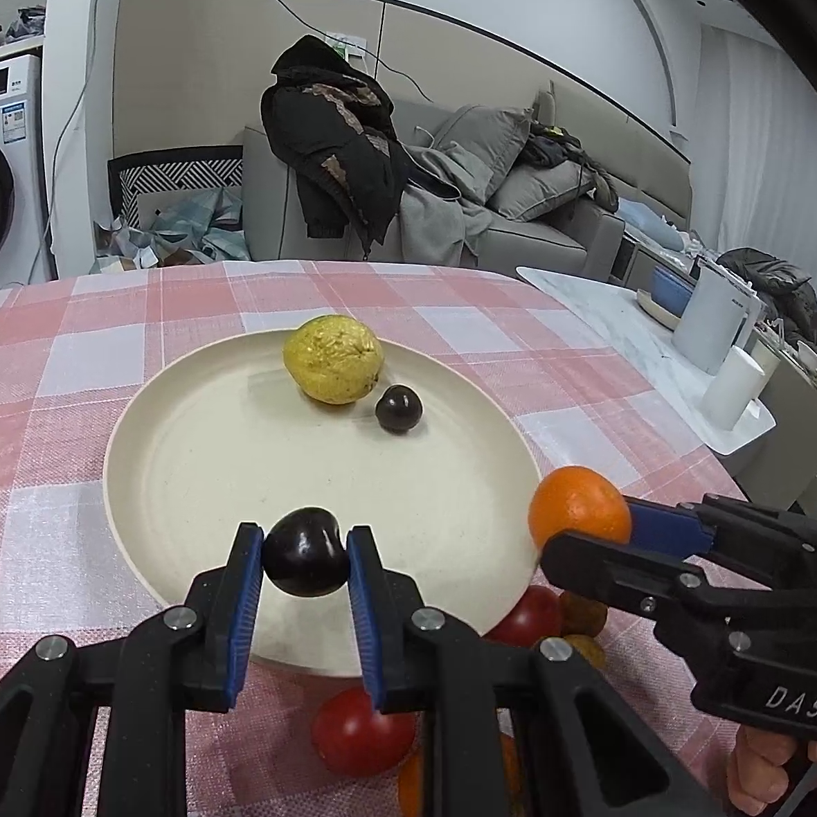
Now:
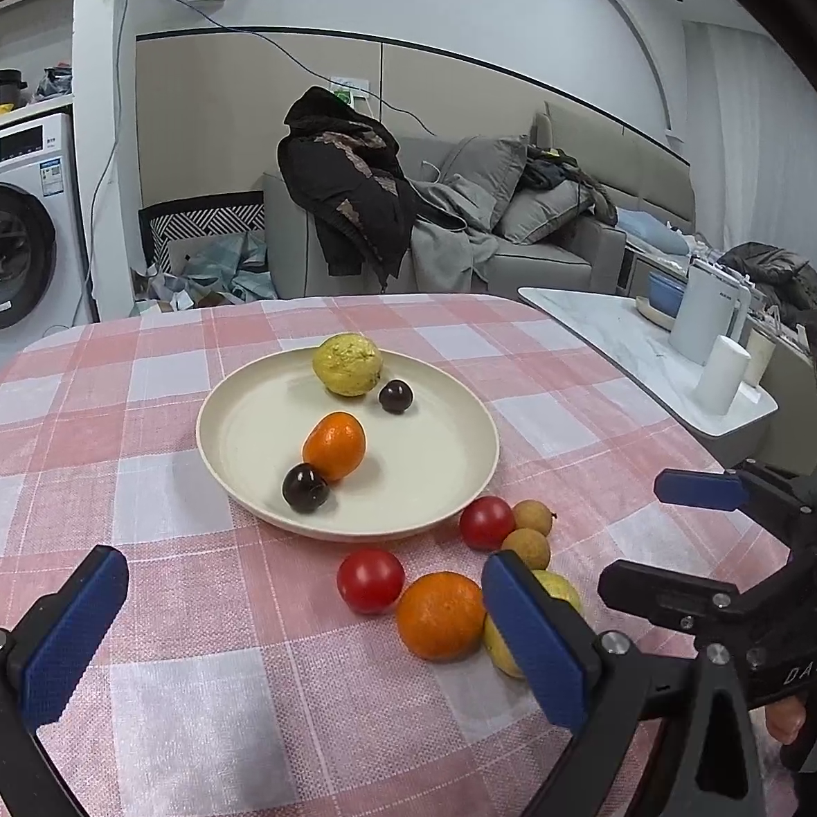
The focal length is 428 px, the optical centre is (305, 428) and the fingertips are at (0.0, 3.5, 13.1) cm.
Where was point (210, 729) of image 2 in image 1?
out of view
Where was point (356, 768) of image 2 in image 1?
out of view
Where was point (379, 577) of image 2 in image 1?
[377, 736]
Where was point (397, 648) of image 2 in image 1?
[392, 815]
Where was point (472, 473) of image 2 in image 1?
[505, 536]
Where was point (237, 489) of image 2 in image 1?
[161, 555]
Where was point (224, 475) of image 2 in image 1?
[138, 532]
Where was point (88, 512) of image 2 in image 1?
out of view
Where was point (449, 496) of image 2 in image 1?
[474, 577]
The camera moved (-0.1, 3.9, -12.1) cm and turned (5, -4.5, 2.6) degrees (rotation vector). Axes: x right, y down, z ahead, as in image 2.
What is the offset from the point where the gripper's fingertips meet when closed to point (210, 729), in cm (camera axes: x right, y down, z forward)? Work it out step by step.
Match in image 1: out of view, so can't triangulate
Depth ≈ 18.2 cm
Right of the camera ≈ -5.1 cm
Down from the camera ≈ 16.1 cm
From the fingertips = (right, down, depth) - fingertips = (-5.1, 16.1, 18.2) - (0.0, 3.5, 13.1) = (-5.1, 12.6, 5.1) cm
Between the fingers? no
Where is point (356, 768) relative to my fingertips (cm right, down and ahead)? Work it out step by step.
Match in image 1: out of view, so can't triangulate
Depth ≈ 16.5 cm
Right of the camera ≈ 2.6 cm
Down from the camera ≈ 17.4 cm
From the fingertips = (right, down, depth) - fingertips = (2.6, 17.4, 16.5) - (0.0, 3.5, 13.1) = (2.6, 13.9, 3.4) cm
Between the fingers? no
